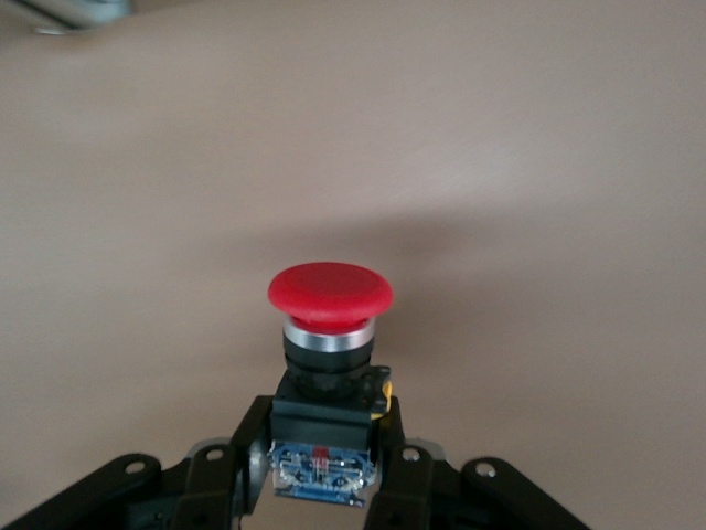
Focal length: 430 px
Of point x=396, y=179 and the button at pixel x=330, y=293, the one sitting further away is point x=396, y=179.
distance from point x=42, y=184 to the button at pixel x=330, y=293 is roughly 13.9 in
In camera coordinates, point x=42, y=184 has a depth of 14.2 in.
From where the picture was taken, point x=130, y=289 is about 14.3 in away.
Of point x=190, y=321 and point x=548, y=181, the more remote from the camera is point x=190, y=321.
